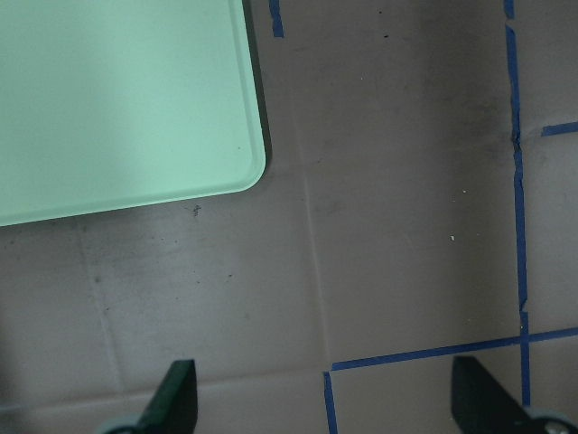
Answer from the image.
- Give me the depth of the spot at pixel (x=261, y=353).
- 0.491 meters
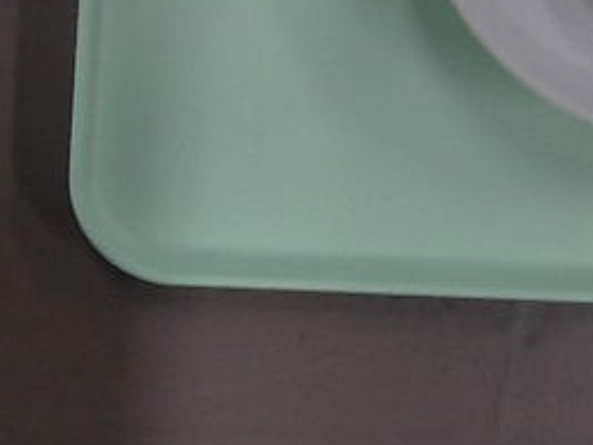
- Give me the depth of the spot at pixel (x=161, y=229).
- 0.356 meters
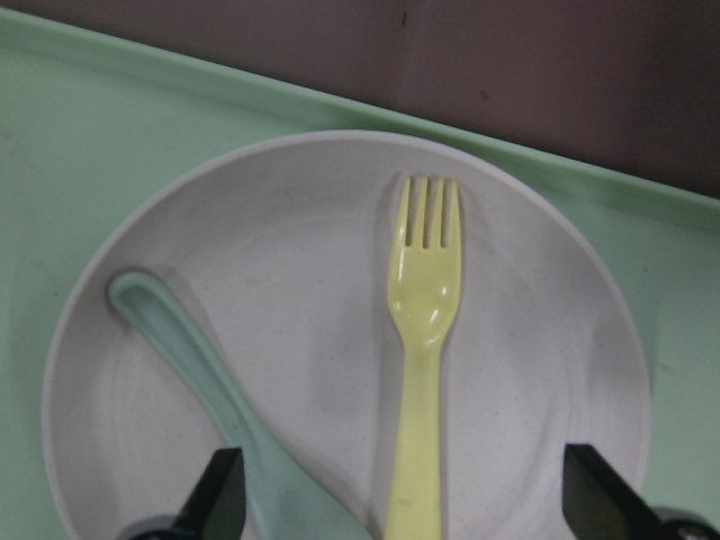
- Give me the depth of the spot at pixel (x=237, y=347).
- 0.190 meters
